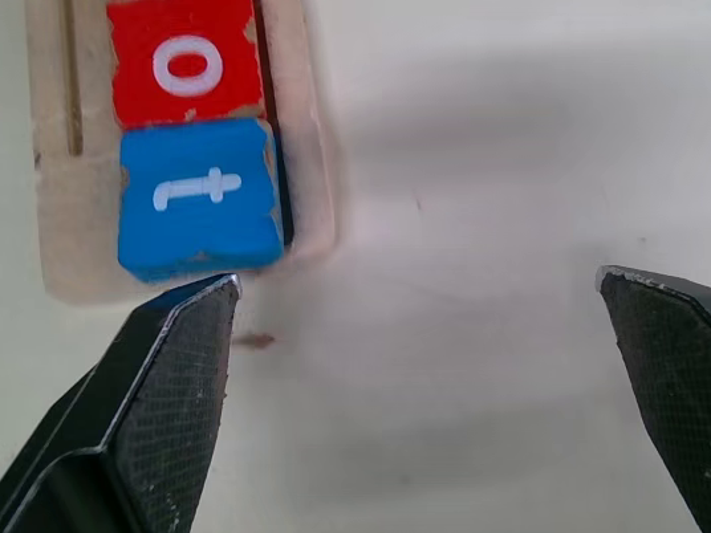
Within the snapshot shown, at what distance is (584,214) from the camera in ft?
0.404

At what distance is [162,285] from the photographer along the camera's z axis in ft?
0.368

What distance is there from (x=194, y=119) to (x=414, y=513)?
9.4 centimetres

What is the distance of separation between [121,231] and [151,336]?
0.139 feet

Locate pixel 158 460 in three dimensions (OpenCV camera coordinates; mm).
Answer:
(-25, 24, 67)

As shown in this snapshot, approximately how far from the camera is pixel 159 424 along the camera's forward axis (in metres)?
0.068

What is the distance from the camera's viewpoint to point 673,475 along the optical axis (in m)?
0.078

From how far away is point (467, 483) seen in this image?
11.0cm

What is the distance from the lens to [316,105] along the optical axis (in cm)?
12.4

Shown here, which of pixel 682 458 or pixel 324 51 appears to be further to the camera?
pixel 324 51

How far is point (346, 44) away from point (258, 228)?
56mm

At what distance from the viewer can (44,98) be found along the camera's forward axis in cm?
12.2

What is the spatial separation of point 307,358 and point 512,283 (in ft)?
0.162

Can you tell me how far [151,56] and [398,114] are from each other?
57 millimetres

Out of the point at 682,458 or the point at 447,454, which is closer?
the point at 682,458

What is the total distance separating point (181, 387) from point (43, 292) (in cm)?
6.1

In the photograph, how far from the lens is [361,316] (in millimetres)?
117

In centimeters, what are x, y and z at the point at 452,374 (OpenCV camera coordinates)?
(2.1, 2.4, 11.5)

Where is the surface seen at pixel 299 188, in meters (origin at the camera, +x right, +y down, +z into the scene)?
(-0.013, -0.018, 0.118)

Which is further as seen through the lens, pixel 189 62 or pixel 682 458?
pixel 189 62

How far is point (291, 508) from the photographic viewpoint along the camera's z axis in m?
0.106
